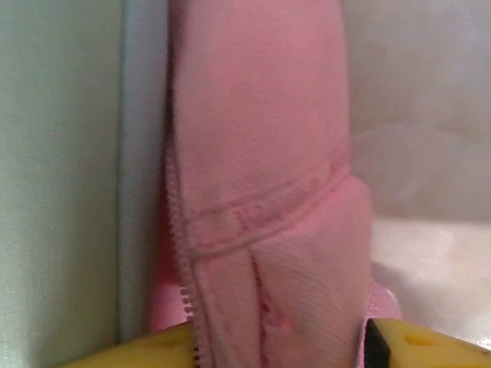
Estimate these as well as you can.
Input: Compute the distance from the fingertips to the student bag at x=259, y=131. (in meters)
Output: 0.048 m
